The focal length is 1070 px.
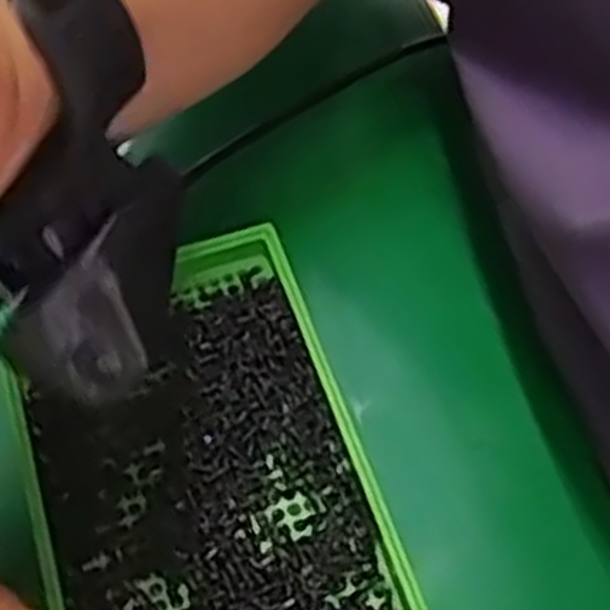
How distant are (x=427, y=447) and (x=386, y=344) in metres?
0.04

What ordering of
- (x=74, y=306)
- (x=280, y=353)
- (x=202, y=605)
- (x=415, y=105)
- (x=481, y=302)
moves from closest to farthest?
(x=74, y=306) → (x=202, y=605) → (x=280, y=353) → (x=481, y=302) → (x=415, y=105)

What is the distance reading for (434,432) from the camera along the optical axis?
319 millimetres

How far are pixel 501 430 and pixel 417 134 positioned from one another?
4.49 inches

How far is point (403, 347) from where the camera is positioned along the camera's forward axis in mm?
337

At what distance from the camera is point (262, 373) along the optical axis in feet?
1.02

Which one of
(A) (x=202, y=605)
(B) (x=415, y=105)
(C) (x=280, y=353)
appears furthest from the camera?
(B) (x=415, y=105)

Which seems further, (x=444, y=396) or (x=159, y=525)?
(x=444, y=396)

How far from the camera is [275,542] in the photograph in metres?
0.29

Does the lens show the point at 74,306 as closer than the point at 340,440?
Yes

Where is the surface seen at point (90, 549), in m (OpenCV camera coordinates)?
(-0.058, 0.066, 0.288)

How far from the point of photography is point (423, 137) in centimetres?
37.8

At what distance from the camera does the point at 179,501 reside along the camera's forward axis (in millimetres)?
296

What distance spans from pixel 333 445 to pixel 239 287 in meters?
0.06

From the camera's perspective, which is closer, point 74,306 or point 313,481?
point 74,306

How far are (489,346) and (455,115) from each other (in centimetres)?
8.8

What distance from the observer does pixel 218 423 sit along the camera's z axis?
0.30 m

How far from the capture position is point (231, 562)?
0.929 feet

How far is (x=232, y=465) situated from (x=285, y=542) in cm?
2.6

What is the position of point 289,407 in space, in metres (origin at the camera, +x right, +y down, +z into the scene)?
(-0.005, 0.029, 0.308)

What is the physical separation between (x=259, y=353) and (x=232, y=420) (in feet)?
0.07

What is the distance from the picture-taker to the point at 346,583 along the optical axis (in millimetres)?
283

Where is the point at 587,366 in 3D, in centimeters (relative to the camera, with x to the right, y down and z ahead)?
(8.8, 1.9, 34.5)
